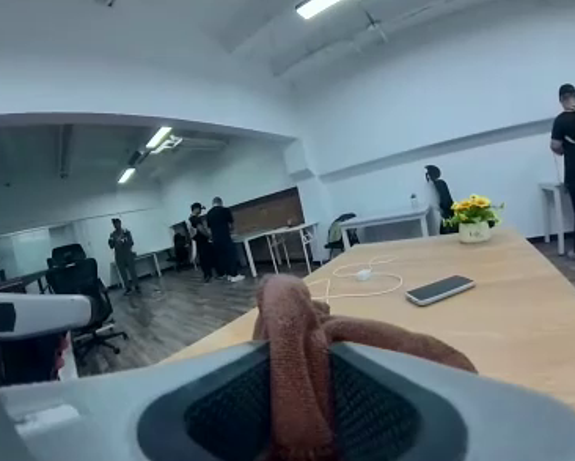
Input: What's the distance to the spot at pixel [153, 71] from the camera position? Give it in meters. Digits only.
Output: 1.87
Input: Estimate how far from the lens the spot at pixel [401, 38] is. Give it in meters. Digits only.
Output: 2.39
Input: which of the spot at pixel [336, 177] and the spot at pixel [211, 194] does the camera see from farther away
Output: spot at pixel [211, 194]
Input: What is the range offset of the spot at pixel [154, 254] behind the spot at pixel [110, 239]? Give it in meters. Digits only.
Output: 1.34
Input: distance from the spot at pixel [110, 239] to the spot at pixel [401, 38]? Give it in meters. Digits only.
Output: 6.46
Input: Judging from the image, how far is the spot at pixel [154, 254] from the spot at pixel [336, 177]? Give it in meters. Digits only.
Output: 5.19
Input: Estimate the camera's range to the spot at pixel [335, 139]. Give it in meters. Digits only.
Output: 3.34
